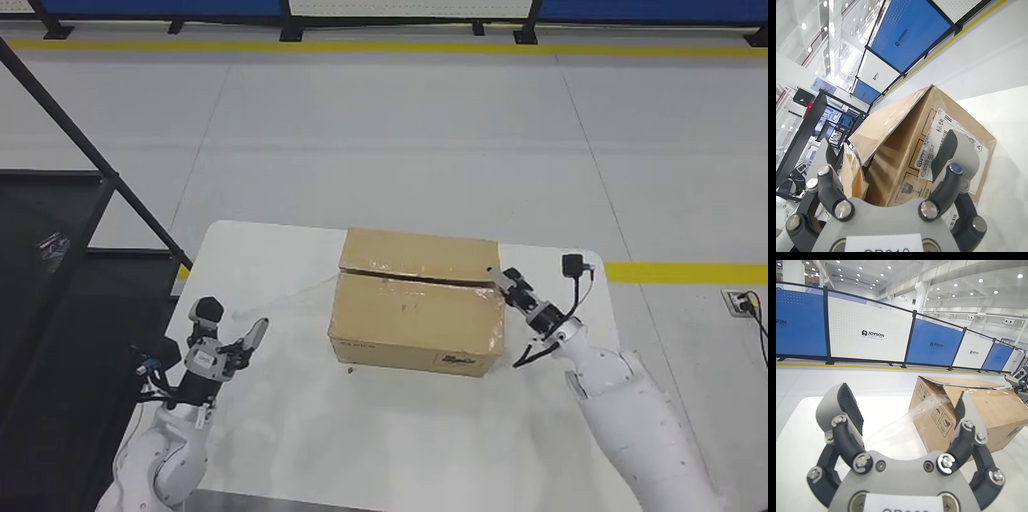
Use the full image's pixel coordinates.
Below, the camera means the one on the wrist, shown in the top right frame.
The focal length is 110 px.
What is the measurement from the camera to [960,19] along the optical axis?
1600 mm

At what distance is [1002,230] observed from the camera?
145 mm

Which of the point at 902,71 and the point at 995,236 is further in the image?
the point at 902,71

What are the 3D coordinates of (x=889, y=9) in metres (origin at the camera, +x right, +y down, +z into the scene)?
(-0.196, -1.833, 1.698)

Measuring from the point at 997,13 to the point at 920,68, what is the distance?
134.2cm

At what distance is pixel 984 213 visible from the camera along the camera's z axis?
0.170 meters

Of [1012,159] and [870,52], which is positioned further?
[870,52]

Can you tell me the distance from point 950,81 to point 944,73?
0.793 ft

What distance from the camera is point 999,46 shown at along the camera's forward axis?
39.92 inches

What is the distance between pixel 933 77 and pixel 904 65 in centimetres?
120.8

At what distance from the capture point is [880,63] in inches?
108.28

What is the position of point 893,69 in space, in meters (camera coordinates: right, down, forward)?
(-0.227, -1.373, 2.832)

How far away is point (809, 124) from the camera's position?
838 millimetres

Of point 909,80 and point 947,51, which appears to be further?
point 909,80

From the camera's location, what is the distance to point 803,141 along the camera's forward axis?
2.912 feet

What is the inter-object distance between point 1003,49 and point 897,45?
6.108 ft

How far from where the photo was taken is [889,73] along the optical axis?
2.970m

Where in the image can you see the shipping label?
[945, 119]
